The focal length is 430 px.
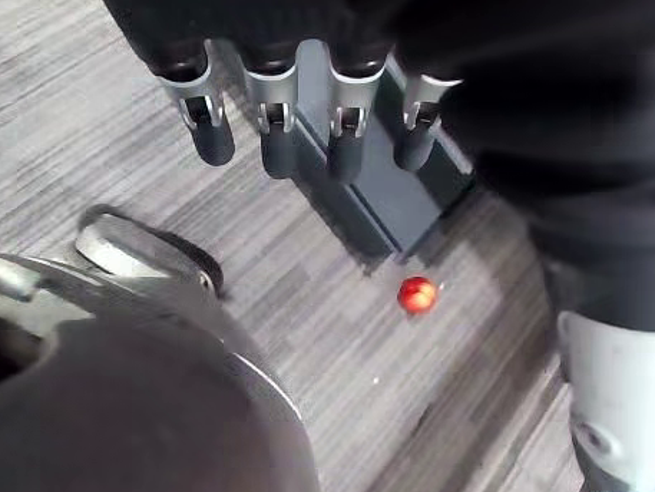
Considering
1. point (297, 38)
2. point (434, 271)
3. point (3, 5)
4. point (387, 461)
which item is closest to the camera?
point (297, 38)

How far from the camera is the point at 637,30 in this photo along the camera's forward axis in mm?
47

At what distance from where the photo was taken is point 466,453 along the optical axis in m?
0.795

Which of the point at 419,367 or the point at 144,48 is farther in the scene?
the point at 419,367

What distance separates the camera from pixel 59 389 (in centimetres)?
9.4

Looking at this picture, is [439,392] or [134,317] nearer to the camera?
[134,317]

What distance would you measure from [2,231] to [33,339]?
49.1 cm

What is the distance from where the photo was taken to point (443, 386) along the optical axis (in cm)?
78.8

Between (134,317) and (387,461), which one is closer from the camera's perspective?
(134,317)

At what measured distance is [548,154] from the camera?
6.2cm

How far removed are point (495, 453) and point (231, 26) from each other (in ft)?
3.032

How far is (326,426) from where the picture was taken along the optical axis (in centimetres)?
68.9

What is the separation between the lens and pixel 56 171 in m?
0.537

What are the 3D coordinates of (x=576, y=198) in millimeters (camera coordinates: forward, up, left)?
(62, 7, -35)

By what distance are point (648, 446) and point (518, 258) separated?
85.7 centimetres

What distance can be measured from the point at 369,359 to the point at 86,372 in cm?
66.1

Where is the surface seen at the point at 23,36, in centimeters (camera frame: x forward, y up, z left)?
(53.2, 24.4, 35.5)

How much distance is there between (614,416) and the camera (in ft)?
0.302

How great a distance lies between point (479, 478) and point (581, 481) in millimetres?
287

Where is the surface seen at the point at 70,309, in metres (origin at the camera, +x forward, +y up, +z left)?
(0.139, -0.020, 0.081)

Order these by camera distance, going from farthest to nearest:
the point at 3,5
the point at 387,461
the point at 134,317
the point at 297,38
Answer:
1. the point at 387,461
2. the point at 3,5
3. the point at 134,317
4. the point at 297,38

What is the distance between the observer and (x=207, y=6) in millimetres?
80

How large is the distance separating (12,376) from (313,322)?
1.987 feet
